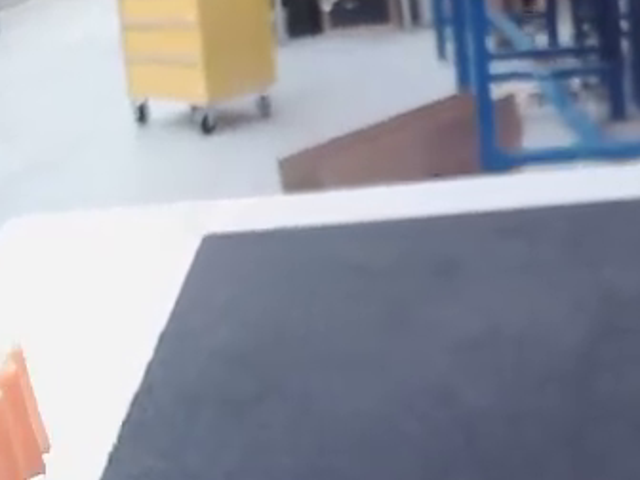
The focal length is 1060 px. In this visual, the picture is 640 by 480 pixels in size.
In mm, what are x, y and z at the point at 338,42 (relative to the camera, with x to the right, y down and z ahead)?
(102, -1209, 6397)

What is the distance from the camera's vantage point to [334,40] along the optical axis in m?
6.50

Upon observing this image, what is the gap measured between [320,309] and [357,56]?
5.30 metres

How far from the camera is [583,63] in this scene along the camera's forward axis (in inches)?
164.75

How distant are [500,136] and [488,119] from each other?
0.909 feet

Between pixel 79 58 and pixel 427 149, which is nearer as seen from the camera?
pixel 427 149

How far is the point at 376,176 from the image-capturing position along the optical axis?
10.140 ft

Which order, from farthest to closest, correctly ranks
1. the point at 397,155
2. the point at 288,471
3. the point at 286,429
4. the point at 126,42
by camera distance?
the point at 126,42 → the point at 397,155 → the point at 286,429 → the point at 288,471

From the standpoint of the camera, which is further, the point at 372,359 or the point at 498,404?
the point at 372,359

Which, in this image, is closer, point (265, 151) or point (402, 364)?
point (402, 364)

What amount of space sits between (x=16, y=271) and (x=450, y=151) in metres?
2.33

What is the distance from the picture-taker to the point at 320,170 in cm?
303.5

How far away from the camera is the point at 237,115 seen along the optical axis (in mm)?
4858

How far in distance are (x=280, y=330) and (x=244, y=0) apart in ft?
12.33

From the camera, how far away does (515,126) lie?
3.36 m

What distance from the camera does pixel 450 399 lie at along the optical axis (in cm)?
64.4

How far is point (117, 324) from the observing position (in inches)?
32.21

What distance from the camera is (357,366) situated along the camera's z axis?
70.1 cm

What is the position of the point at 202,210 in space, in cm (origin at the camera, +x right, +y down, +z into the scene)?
(-12.4, -3.0, 110.0)

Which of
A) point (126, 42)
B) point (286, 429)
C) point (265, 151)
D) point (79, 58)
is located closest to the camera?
point (286, 429)

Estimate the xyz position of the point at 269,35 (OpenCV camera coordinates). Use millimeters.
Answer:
(-228, -885, 4504)

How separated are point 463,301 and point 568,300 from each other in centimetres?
7.9

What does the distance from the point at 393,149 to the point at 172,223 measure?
208.4cm
